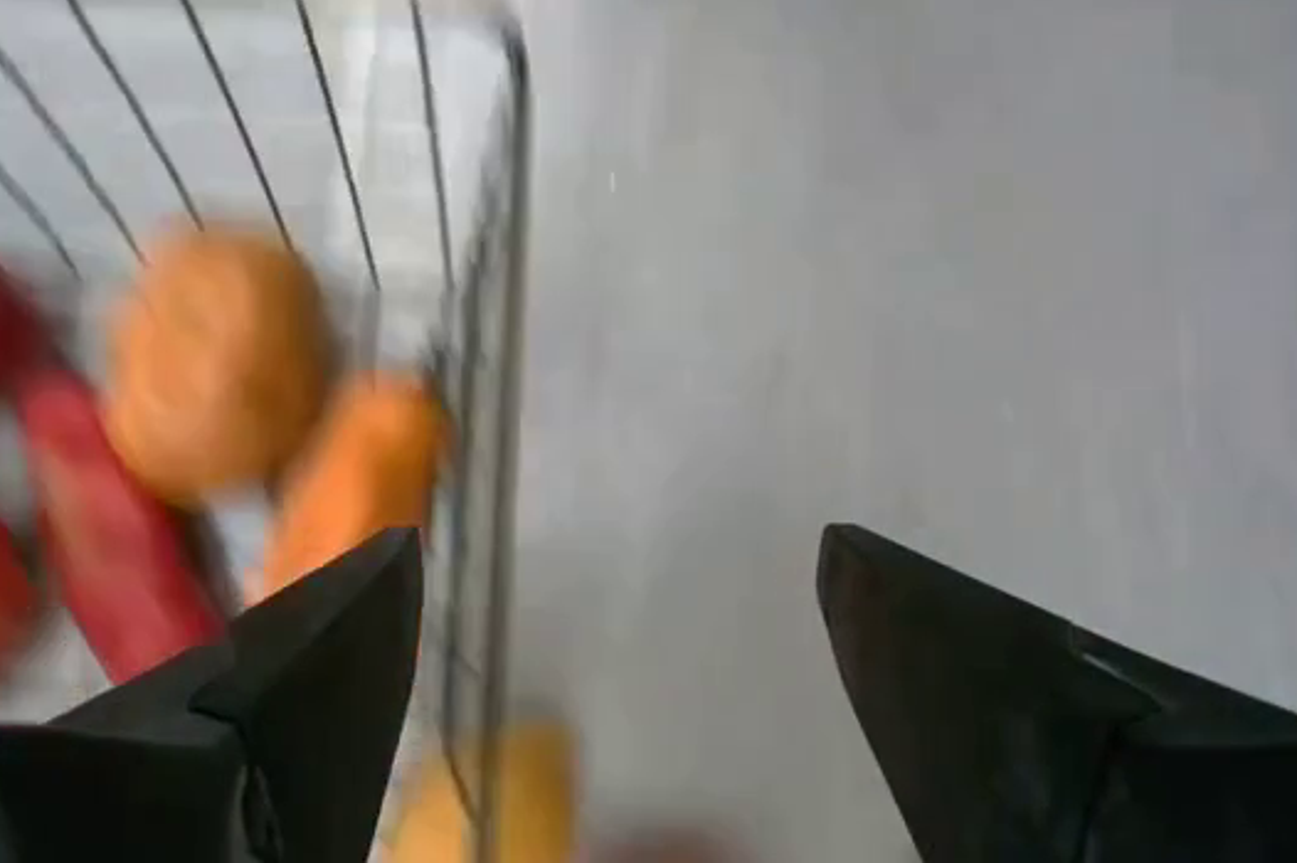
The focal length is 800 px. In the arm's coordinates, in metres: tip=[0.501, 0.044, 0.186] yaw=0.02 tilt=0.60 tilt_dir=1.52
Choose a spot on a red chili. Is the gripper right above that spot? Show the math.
Red chili: at (109, 531)
Going straight down, the gripper lands at: (555, 608)
Gap right in the picture ≈ -0.144 m
Gap up in the picture ≈ 0.023 m
Picture right, in the arm's axes = (cos(yaw), sin(yaw)) = (cos(0.02), sin(0.02)) = (1.000, 0.020)
Picture up, in the arm's axes = (-sin(yaw), cos(yaw)) = (-0.020, 1.000)
Move = gap right * picture right + gap up * picture up = -0.144 * (1.000, 0.020) + 0.023 * (-0.020, 1.000) = (-0.144, 0.020) m
Goal = tip + move = (0.501, 0.044) + (-0.144, 0.020) = (0.357, 0.064) m
Length of the move = sqrt((-0.144)^2 + 0.020^2) = 0.145 m
Lined up (within 0.02 m)? 0.145 >= 0.02, so no
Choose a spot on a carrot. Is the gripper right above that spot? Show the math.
Carrot: at (356, 469)
Going straight down, the gripper lands at: (555, 608)
Gap right in the picture ≈ -0.065 m
Gap up in the picture ≈ 0.041 m
Picture right, in the arm's axes = (cos(yaw), sin(yaw)) = (cos(0.02), sin(0.02)) = (1.000, 0.020)
Picture up, in the arm's axes = (-sin(yaw), cos(yaw)) = (-0.020, 1.000)
Move = gap right * picture right + gap up * picture up = -0.065 * (1.000, 0.020) + 0.041 * (-0.020, 1.000) = (-0.066, 0.040) m
Goal = tip + move = (0.501, 0.044) + (-0.066, 0.040) = (0.435, 0.084) m
Length of the move = sqrt((-0.066)^2 + 0.040^2) = 0.077 m
Lined up (within 0.02 m)? 0.077 >= 0.02, so no
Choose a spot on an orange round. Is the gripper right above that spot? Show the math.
Orange round: at (208, 358)
Going straight down, the gripper lands at: (555, 608)
Gap right in the picture ≈ -0.108 m
Gap up in the picture ≈ 0.071 m
Picture right, in the arm's axes = (cos(yaw), sin(yaw)) = (cos(0.02), sin(0.02)) = (1.000, 0.020)
Picture up, in the arm's axes = (-sin(yaw), cos(yaw)) = (-0.020, 1.000)
Move = gap right * picture right + gap up * picture up = -0.108 * (1.000, 0.020) + 0.071 * (-0.020, 1.000) = (-0.109, 0.069) m
Goal = tip + move = (0.501, 0.044) + (-0.109, 0.069) = (0.392, 0.113) m
Length of the move = sqrt((-0.109)^2 + 0.069^2) = 0.129 m
Lined up (within 0.02 m)? 0.129 >= 0.02, so no
